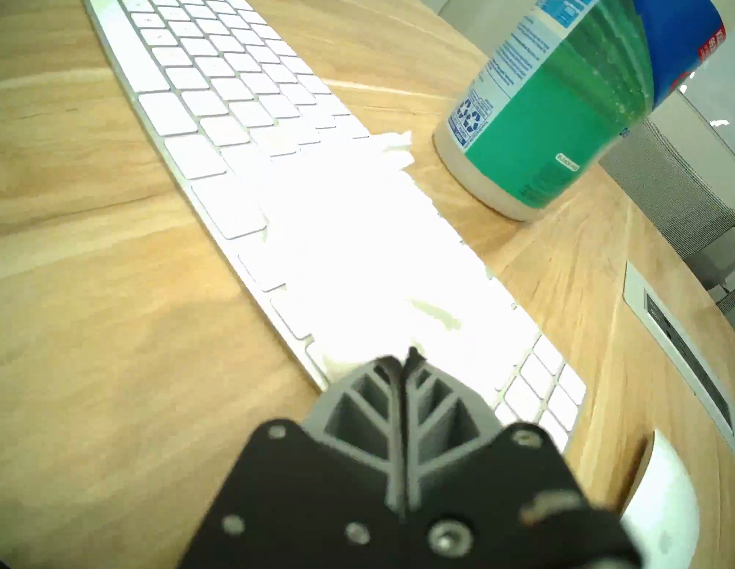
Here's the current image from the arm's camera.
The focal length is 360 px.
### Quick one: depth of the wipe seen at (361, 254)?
Somewhere near 0.143 metres.

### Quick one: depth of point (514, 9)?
Somewhere near 2.072 metres.

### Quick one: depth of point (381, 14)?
Somewhere near 0.451 metres.

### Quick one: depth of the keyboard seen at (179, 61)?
Somewhere near 0.154 metres.

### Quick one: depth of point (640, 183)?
Somewhere near 0.820 metres.

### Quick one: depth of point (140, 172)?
Somewhere near 0.119 metres.

